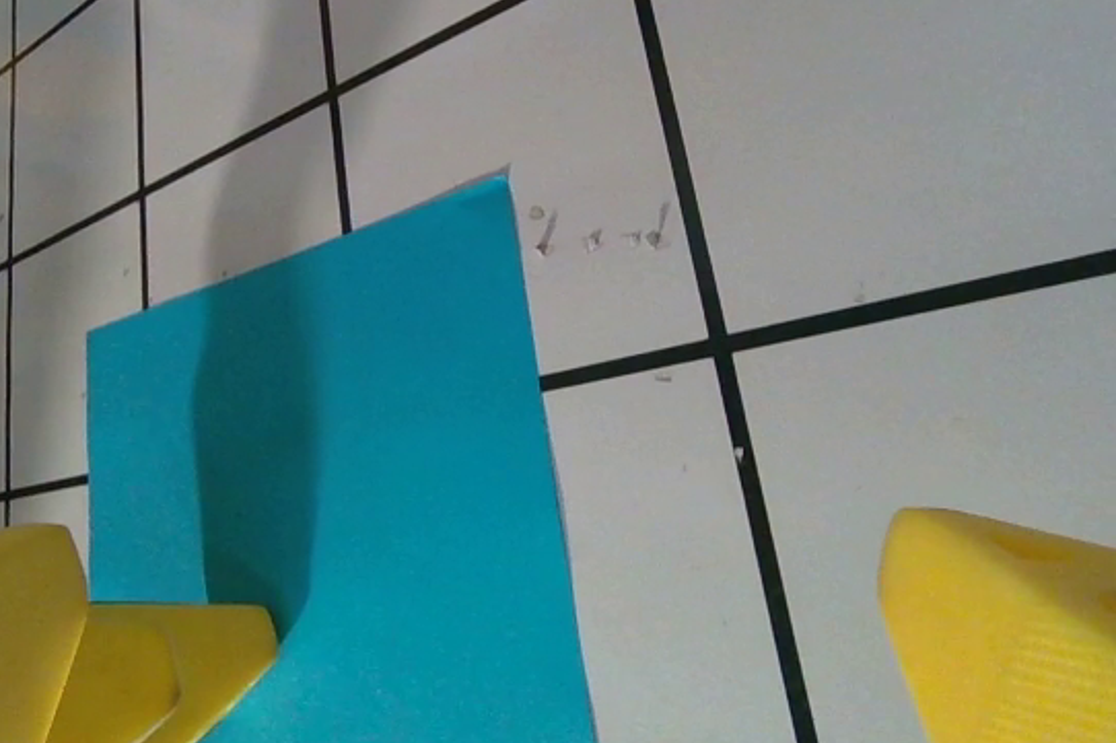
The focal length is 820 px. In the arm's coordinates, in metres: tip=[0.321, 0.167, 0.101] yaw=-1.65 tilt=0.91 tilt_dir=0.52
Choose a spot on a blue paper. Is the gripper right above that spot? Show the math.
Blue paper: pixel (318, 435)
Spot straight below the gripper: (736, 517)
Gap right in the picture ≈ -0.118 m
Gap up in the picture ≈ 0.020 m
Picture right, in the arm's axes = (cos(yaw), sin(yaw)) = (cos(-1.65), sin(-1.65)) = (-0.079, -0.997)
Picture up, in the arm's axes = (-sin(yaw), cos(yaw)) = (0.997, -0.079)
Move = gap right × picture right + gap up × picture up = -0.118 × (-0.079, -0.997) + 0.020 × (0.997, -0.079) = (0.029, 0.116) m
Goal = tip + move = (0.321, 0.167) + (0.029, 0.116) = (0.350, 0.283) m
Distance to move = √(0.029² + 0.116²) = 0.120 m
Lined up (within 0.02 m)? 0.120 ≥ 0.02, so no
